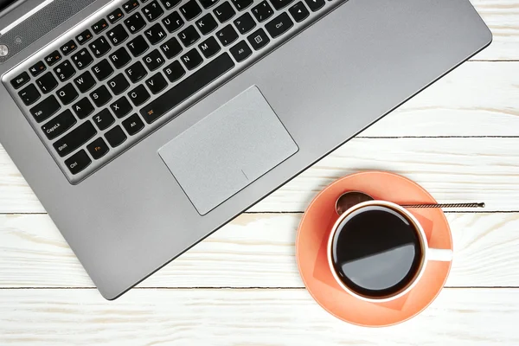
Question: length the spacebar key at [187, 87] please
(in meters) Digits only.
Answer: 0.093

Question: i wonder if the coffee cup at [380, 251] is wider than 0.05 metres
Answer: Yes

Question: Give me a length estimate for the shift key at [74, 138]. (in meters) Digits only.
Answer: 0.038

Question: Width across the orange saucer at [318, 244], please. (in meters) Digits only.
Answer: 0.145

Question: What distance separates the shift key at [74, 138] from the coffee cup at [380, 251] (meters)? Digits only.
Answer: 0.287

Question: Any idea how far the orange saucer at [318, 244] is from the spacebar key at [187, 87] (meters)? Digits only.
Answer: 0.190

